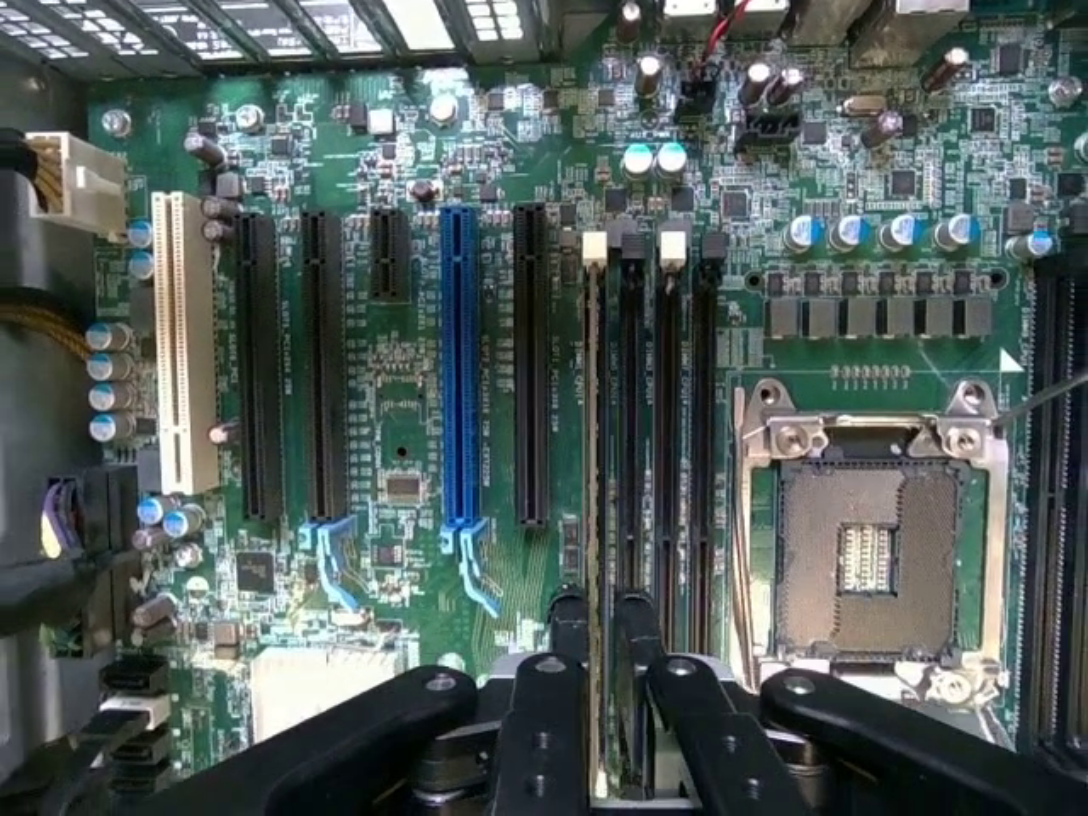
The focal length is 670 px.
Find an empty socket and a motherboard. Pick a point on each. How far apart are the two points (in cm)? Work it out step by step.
Empty socket: pixel (878, 551), depth: about 19.1 cm
Motherboard: pixel (400, 383), depth: about 20.0 cm
Difference across the image: about 14.7 cm
Depth difference = 20.0 - 19.1 = 0.9 cm
Straight-line distance = sqrt(difference across the image^2 + depth difference^2) = sqrt(14.7^2 + 0.9^2) = 14.7 cm
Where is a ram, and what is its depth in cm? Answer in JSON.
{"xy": [597, 425], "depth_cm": 19.3}
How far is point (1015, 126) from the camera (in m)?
0.182
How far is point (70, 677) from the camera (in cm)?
20.5
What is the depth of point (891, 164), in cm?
18.5
